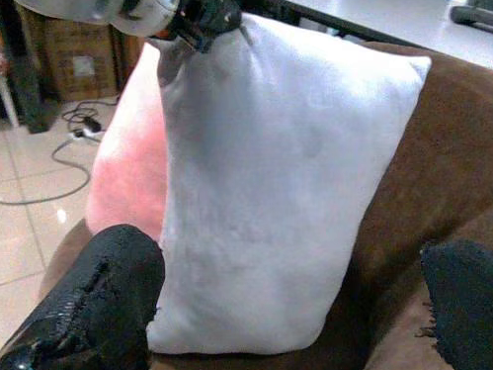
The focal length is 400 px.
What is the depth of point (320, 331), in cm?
55.4
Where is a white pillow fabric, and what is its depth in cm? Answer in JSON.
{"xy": [286, 120], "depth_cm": 40.2}
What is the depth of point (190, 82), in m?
0.387
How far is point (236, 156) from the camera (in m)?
0.407
